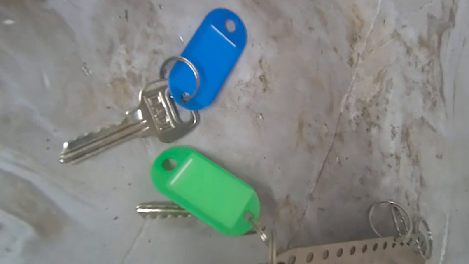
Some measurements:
At full length, the blue tag at <215, 47> measures close to 2 inches.
The real-world distance between the blue tag at <215, 47> and the green tag at <190, 180> is approximately 2 inches.
